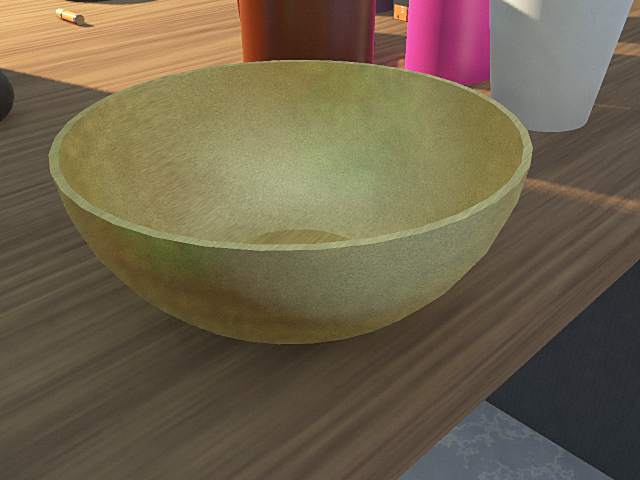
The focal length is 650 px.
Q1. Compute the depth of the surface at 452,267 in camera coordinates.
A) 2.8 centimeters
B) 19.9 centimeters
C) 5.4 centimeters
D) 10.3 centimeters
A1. B) 19.9 centimeters

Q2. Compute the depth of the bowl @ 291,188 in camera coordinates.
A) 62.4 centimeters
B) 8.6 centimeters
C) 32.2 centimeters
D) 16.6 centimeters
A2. C) 32.2 centimeters

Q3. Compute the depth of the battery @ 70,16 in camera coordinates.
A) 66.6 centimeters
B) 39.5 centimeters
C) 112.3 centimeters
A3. A) 66.6 centimeters

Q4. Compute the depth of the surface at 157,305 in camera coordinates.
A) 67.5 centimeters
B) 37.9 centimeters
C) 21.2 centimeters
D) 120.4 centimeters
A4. C) 21.2 centimeters

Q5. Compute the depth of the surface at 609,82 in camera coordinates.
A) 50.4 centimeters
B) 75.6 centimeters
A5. A) 50.4 centimeters

